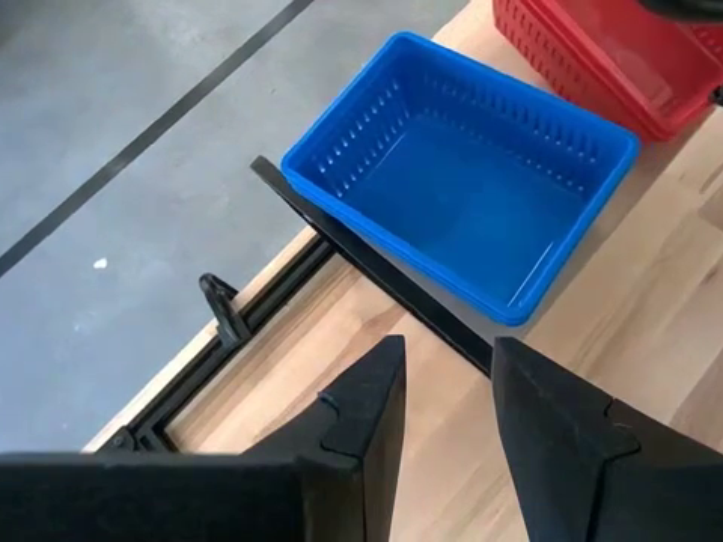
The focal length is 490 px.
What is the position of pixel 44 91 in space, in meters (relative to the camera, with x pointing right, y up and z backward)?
(-1.233, 0.705, -2.041)

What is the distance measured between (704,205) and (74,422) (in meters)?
1.645

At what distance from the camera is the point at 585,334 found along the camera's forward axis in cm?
41.1

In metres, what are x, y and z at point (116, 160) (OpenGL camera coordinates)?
(-0.866, 0.394, -1.833)

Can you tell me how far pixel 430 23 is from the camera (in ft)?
5.648

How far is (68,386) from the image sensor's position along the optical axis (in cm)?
154.2

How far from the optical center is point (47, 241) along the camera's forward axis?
1.768 metres

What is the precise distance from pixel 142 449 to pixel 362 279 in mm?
254

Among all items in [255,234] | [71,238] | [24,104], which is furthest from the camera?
[24,104]

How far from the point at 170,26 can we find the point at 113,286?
3.619ft

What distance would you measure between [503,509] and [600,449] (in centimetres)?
37.2

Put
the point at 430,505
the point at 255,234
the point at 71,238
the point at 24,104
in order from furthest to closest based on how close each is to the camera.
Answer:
the point at 24,104, the point at 71,238, the point at 255,234, the point at 430,505

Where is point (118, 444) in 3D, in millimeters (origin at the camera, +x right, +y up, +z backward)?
(-220, -159, -465)

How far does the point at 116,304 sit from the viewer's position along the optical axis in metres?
1.607

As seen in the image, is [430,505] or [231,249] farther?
[231,249]

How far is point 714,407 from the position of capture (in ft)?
1.197

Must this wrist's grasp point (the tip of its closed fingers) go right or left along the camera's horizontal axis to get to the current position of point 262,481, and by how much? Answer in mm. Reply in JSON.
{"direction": "left", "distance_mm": 29}

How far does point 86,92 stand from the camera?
1988mm

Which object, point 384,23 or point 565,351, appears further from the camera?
point 384,23

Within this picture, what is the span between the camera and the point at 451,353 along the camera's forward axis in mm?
434

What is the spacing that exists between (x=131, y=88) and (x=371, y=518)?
2.200 meters

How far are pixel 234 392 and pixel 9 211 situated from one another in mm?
1804

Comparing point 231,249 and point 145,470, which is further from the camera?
point 231,249

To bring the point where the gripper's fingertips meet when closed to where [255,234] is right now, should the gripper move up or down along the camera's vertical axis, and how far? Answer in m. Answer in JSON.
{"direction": "up", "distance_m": 0.136}

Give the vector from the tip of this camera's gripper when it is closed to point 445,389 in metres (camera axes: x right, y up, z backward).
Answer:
(0.052, -0.084, -0.316)

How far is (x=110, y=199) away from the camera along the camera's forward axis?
1771 millimetres

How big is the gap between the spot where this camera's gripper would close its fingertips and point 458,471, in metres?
0.330
